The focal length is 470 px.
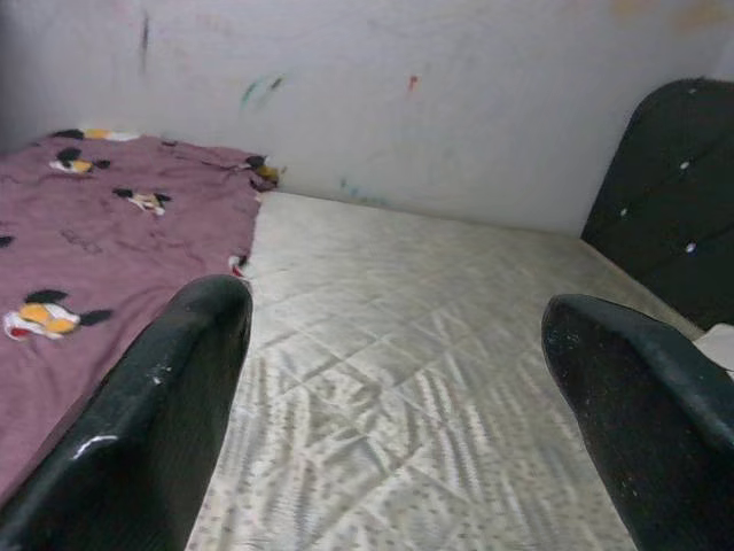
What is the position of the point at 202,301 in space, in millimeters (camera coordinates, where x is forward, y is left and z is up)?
(82, 30, -5)

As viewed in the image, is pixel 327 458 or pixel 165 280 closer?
pixel 327 458

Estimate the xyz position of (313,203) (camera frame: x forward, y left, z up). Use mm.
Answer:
(1369, 167, 208)

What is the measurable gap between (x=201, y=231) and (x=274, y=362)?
42.4 cm

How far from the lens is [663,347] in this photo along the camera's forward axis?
0.231 ft

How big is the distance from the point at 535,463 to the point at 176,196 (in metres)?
0.950

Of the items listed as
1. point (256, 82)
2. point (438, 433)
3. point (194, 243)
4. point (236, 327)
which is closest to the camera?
point (236, 327)

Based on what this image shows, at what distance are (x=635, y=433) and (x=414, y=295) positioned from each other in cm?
91.9

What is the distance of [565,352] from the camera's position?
0.305 feet

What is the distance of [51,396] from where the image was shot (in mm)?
536

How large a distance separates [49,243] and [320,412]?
23.66 inches

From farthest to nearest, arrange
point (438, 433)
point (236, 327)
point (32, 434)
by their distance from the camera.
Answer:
point (438, 433) → point (32, 434) → point (236, 327)

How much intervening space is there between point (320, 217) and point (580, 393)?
3.989 ft

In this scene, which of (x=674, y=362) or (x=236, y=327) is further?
(x=236, y=327)

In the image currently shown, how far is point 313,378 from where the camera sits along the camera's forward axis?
694 millimetres

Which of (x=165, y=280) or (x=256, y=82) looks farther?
(x=256, y=82)

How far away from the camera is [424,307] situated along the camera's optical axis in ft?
3.139

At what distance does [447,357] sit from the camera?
810 mm

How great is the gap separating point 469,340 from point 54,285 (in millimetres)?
713

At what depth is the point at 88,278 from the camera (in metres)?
0.767

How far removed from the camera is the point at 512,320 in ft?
3.220

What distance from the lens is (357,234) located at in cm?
122.4

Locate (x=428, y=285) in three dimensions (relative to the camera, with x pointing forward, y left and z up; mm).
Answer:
(1048, -131, -25)
